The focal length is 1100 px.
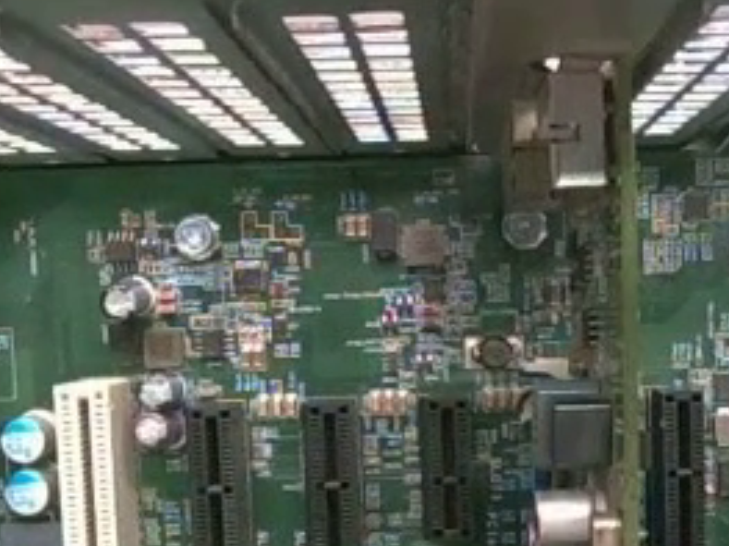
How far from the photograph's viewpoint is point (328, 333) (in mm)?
199

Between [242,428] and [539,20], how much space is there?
0.11m

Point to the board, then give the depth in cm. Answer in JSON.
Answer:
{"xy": [309, 261], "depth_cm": 20.0}

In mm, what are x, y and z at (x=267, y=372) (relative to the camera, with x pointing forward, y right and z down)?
(200, -17, 18)

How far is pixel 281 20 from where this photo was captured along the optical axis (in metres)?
0.11

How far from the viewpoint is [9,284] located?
0.20 meters

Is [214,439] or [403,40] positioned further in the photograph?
[214,439]

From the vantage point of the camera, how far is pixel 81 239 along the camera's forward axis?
0.667 ft

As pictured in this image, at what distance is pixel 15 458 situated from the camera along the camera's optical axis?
19.5 centimetres

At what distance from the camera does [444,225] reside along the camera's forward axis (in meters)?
0.20

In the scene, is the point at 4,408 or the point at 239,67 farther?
the point at 4,408

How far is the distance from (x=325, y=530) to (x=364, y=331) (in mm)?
37

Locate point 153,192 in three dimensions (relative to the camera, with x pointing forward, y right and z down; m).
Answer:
(0.203, -0.037, -0.014)

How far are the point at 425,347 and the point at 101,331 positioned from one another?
5.8 centimetres

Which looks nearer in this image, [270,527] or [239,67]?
[239,67]

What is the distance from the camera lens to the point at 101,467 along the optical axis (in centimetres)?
18.9

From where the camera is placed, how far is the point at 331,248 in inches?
7.85

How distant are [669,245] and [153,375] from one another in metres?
0.10
